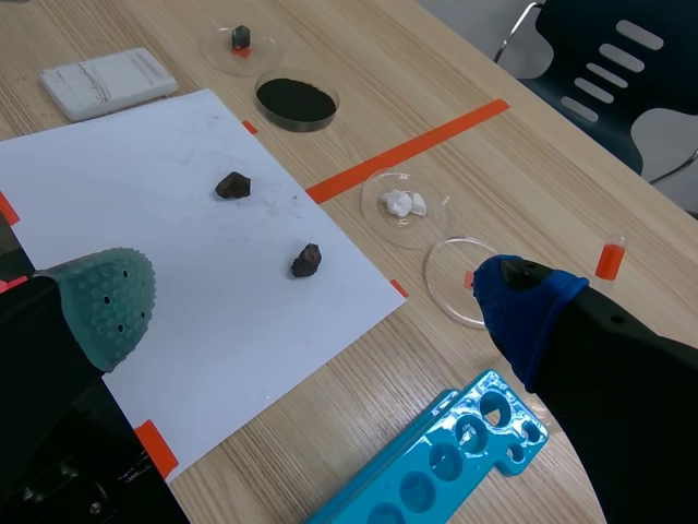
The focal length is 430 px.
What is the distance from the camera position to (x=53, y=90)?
14.53 inches

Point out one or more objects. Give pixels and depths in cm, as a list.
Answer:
- blue rack [448,459]: 22.7 cm

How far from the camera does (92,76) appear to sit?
0.388 m

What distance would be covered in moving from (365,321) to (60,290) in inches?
10.52

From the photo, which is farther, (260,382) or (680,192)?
(680,192)

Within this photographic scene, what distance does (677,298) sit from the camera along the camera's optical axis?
0.438 m

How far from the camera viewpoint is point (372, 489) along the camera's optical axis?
0.679ft

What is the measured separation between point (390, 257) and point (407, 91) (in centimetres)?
25.0

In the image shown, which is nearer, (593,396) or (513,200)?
(593,396)

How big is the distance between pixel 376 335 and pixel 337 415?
69mm

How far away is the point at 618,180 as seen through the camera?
1.730 feet

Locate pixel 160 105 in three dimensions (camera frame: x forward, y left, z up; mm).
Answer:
(406, 187, 148)

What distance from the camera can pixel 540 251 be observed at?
0.426 m

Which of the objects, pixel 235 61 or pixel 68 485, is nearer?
pixel 68 485

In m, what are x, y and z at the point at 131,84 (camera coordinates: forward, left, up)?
(0.395, 0.210, 0.164)

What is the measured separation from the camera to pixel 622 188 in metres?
0.520

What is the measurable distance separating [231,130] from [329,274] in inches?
7.07

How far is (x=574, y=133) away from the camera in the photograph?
55.9 cm
